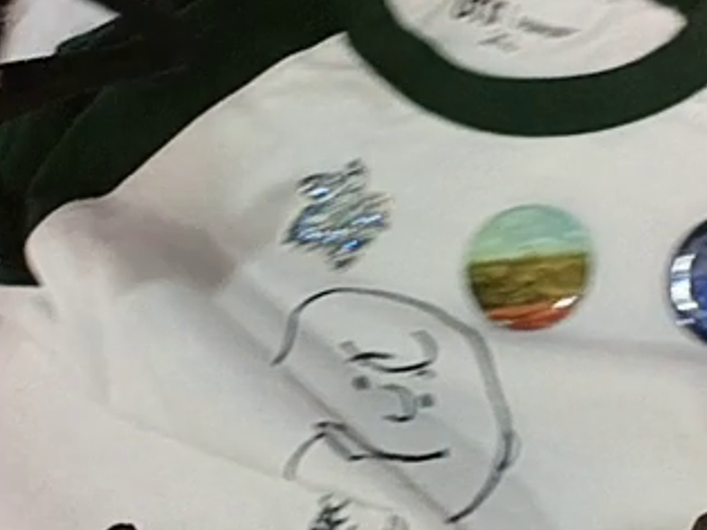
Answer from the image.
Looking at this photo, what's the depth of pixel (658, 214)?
24.0 cm
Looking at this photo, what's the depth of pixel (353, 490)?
26.1 cm
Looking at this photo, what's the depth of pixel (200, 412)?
28.3 cm
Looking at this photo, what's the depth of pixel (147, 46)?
21.1 cm
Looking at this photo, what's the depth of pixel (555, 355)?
24.2 cm
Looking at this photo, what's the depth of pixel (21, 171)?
36.9 cm
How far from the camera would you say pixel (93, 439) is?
31.9 cm
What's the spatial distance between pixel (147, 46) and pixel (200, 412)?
13.8 cm
